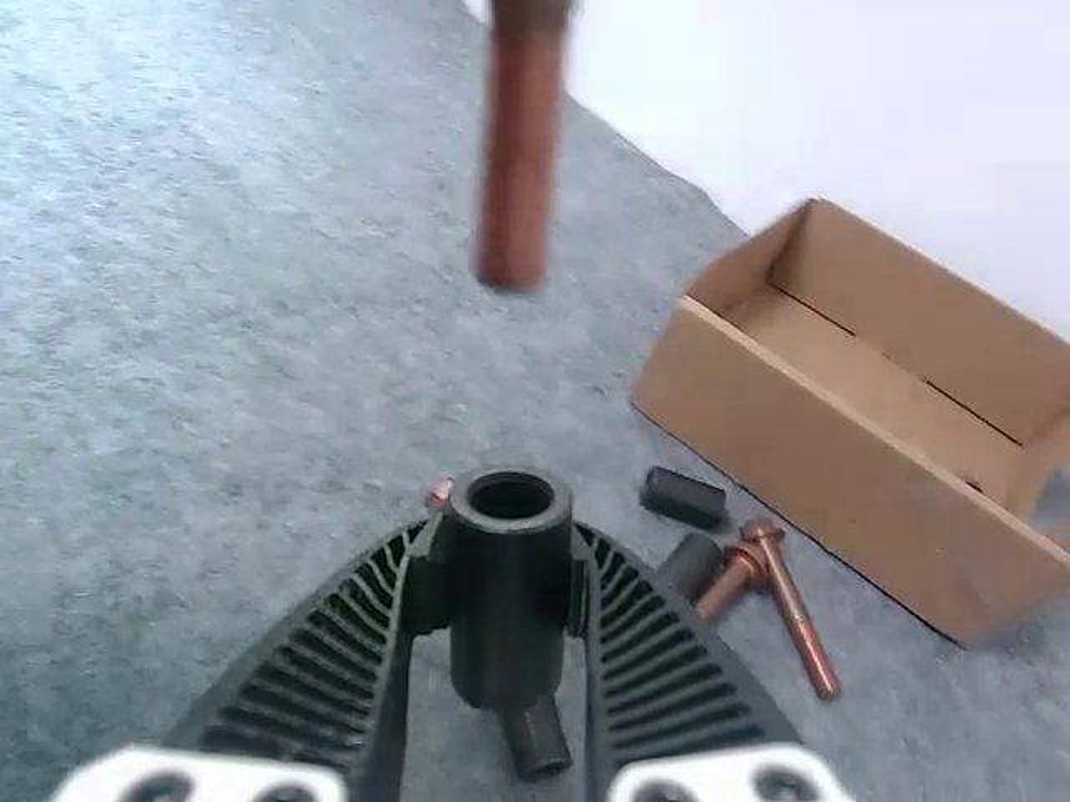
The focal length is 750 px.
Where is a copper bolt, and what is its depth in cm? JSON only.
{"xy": [759, 533], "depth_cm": 32.6}
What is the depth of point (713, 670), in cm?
9.3
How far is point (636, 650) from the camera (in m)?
0.096
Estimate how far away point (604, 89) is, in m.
0.607
